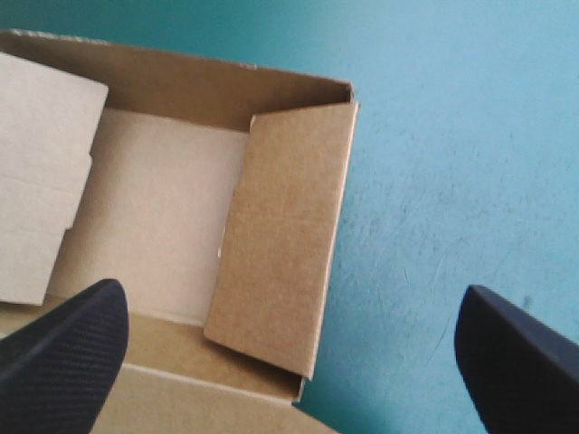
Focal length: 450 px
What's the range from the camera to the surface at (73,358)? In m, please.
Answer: 0.095 metres
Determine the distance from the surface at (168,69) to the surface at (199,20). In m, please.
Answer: 0.135 metres
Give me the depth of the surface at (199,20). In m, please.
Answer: 0.441 metres
